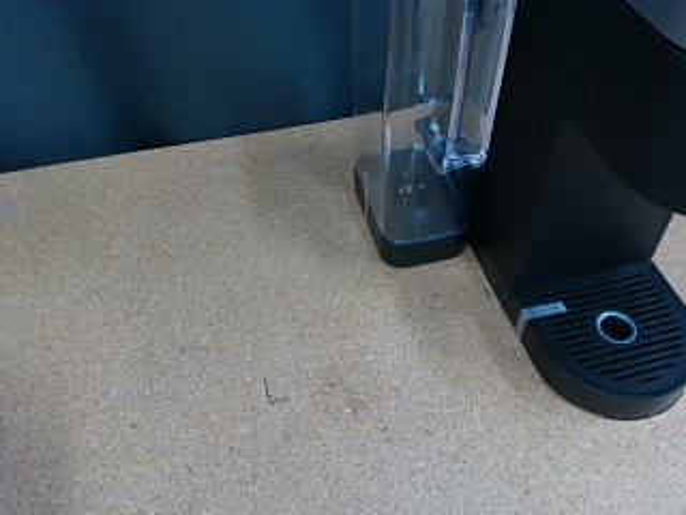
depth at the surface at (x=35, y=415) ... 0.467 m
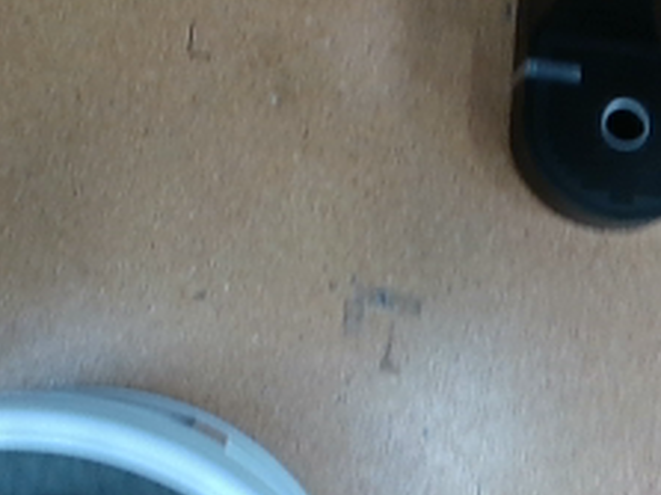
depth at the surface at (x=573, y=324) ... 0.534 m
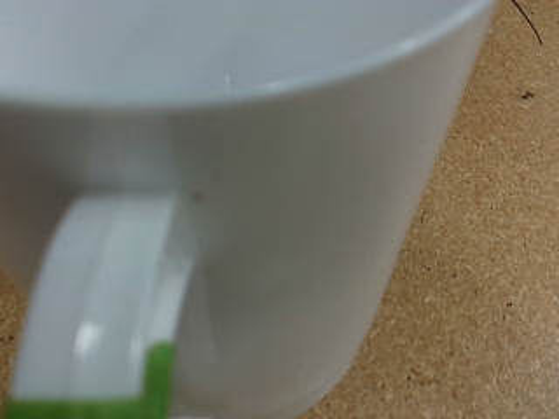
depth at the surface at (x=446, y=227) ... 0.234 m
